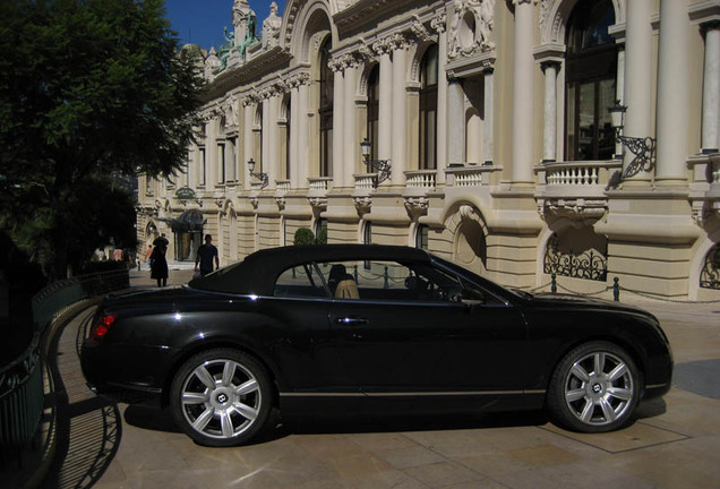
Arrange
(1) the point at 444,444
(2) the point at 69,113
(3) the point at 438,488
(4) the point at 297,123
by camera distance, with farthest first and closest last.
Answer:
(4) the point at 297,123, (2) the point at 69,113, (1) the point at 444,444, (3) the point at 438,488

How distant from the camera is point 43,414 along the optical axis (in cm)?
608

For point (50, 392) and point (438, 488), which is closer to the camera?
point (438, 488)

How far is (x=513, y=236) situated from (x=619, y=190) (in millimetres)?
3715

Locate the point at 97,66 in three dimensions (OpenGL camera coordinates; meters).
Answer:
(-5.64, 3.84, -15.13)

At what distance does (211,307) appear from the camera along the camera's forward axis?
223 inches

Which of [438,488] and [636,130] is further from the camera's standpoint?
[636,130]

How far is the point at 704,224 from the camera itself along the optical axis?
1424cm

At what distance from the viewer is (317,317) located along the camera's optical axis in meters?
5.65

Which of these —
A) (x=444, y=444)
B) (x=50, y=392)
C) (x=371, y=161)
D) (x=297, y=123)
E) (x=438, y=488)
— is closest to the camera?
(x=438, y=488)

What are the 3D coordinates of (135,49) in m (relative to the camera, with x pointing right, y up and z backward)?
(-5.26, 4.57, -16.44)

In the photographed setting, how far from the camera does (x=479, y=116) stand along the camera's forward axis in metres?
21.2

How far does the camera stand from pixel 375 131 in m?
27.5

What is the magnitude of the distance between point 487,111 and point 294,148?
15.2 metres

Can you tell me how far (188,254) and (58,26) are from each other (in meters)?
35.7

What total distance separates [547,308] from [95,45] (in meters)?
12.5

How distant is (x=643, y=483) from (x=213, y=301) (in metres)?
3.47

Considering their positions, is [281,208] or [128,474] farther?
[281,208]

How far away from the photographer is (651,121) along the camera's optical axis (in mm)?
15328

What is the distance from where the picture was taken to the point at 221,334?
5527 millimetres

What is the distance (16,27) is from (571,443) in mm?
13860

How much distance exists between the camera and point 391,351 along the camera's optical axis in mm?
5613

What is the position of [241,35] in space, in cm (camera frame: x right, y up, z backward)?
(-712, 1258, -4231)
